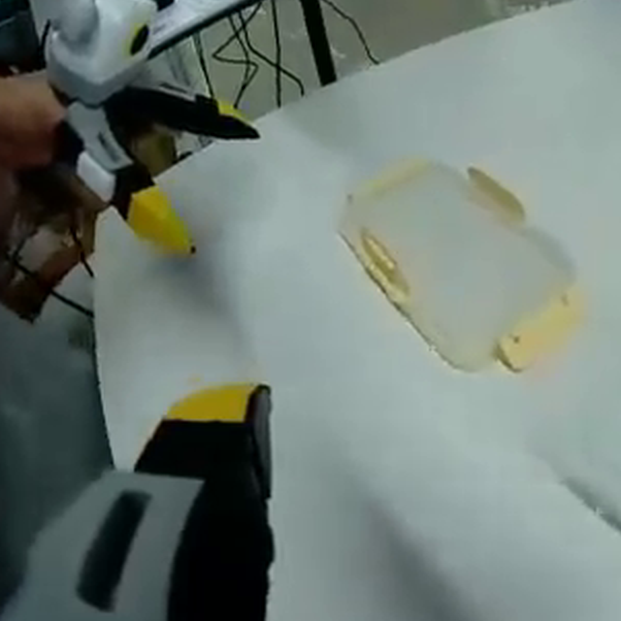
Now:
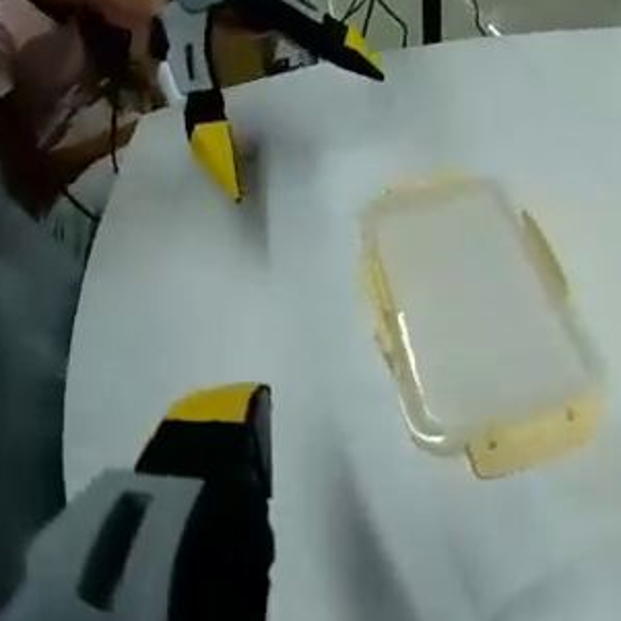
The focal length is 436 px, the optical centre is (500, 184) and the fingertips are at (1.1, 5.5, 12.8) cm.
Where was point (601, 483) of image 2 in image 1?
[611, 343]
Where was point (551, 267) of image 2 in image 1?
[506, 200]
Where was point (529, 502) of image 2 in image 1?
[555, 377]
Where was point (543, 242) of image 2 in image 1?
[493, 183]
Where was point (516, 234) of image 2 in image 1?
[469, 189]
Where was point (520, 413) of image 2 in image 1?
[526, 313]
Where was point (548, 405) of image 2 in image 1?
[545, 300]
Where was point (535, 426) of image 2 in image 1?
[542, 316]
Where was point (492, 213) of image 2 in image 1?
[443, 179]
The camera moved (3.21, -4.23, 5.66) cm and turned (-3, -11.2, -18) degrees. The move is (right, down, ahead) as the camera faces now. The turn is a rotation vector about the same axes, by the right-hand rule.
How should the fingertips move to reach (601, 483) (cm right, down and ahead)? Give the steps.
Same point in image 1: (611, 343)
Lens distortion: too large to triangulate
Depth ≈ 17.4 cm
Right of the camera ≈ 5.0 cm
Down from the camera ≈ 14.8 cm
Offset = (right, down, depth) - fingertips = (5.0, 14.8, 17.4) - (1.1, 5.5, 12.8) = (3.9, 9.3, 4.6) cm
Would the fingertips close on that exact spot? no
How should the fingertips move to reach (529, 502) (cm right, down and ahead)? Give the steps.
Same point in image 1: (555, 377)
Lens distortion: too large to triangulate
Depth ≈ 16.7 cm
Right of the camera ≈ 1.4 cm
Down from the camera ≈ 15.2 cm
Offset = (right, down, depth) - fingertips = (1.4, 15.2, 16.7) - (1.1, 5.5, 12.8) = (0.3, 9.7, 3.9) cm
Would the fingertips close on that exact spot? no
